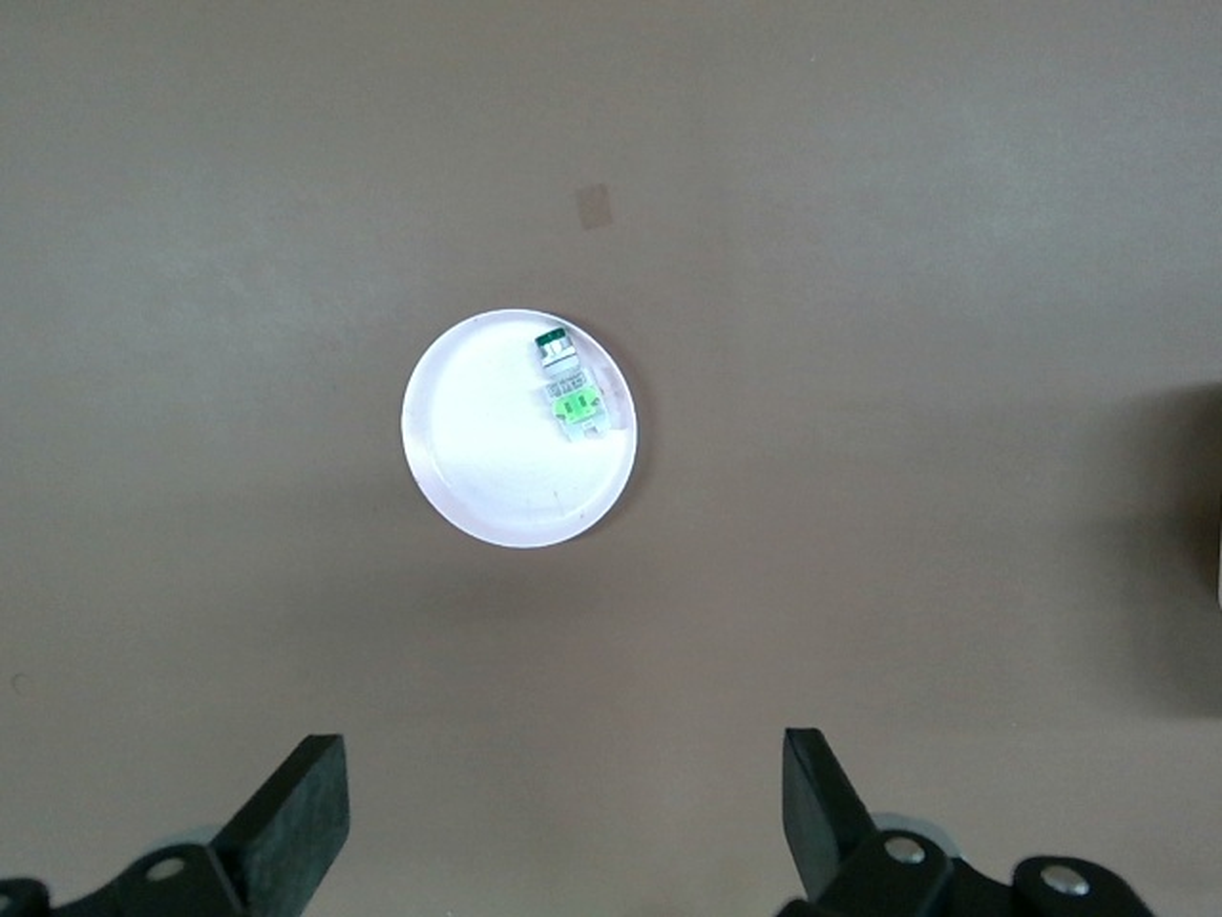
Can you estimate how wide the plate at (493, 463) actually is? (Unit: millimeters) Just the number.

184

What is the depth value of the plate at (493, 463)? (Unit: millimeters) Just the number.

591

